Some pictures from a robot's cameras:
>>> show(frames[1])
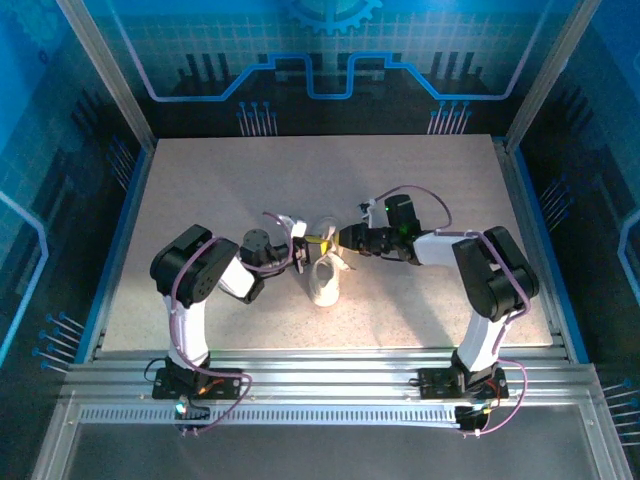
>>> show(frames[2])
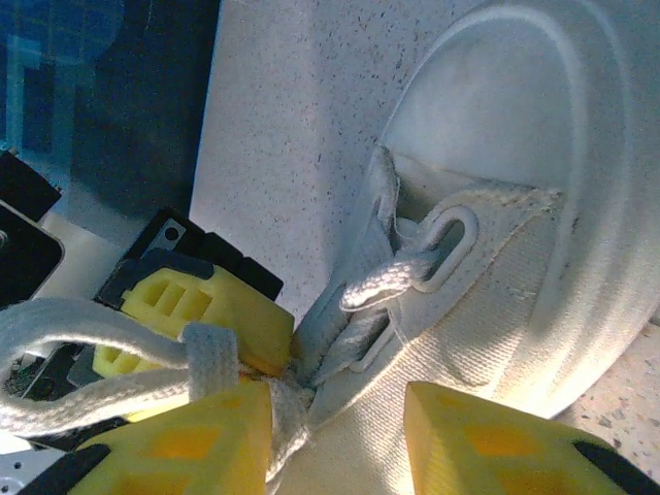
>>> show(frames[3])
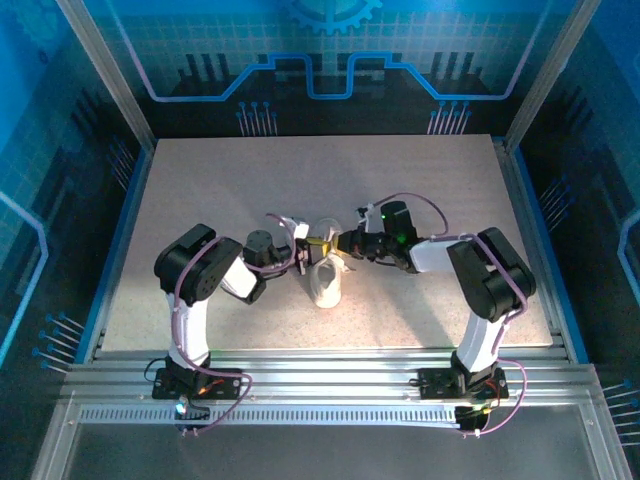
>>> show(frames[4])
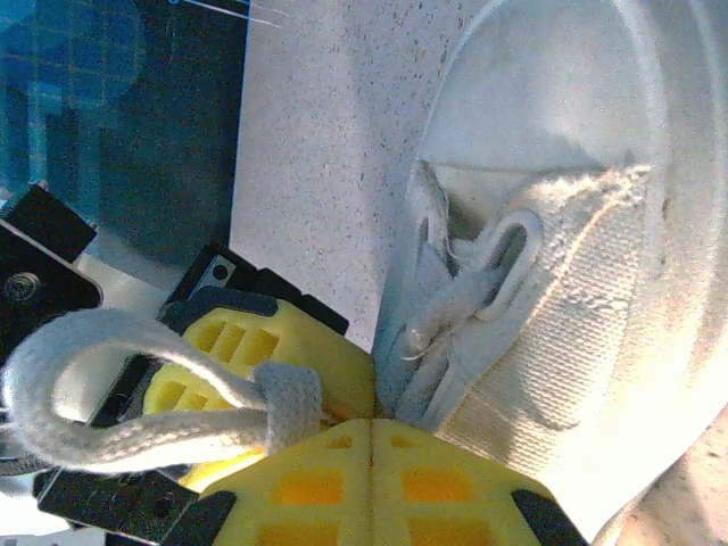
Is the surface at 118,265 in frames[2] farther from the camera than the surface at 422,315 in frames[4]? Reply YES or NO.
YES

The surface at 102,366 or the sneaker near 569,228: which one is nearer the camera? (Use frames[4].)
the sneaker near 569,228

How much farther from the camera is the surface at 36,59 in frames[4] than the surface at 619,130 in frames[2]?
45.5 cm

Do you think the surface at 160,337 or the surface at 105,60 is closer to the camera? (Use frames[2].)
the surface at 160,337

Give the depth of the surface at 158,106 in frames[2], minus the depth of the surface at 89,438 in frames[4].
56.0 cm

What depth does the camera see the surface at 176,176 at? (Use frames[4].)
64.2 cm

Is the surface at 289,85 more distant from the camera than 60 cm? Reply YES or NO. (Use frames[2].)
NO

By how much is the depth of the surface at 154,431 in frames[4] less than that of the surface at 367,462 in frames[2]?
3.6 cm

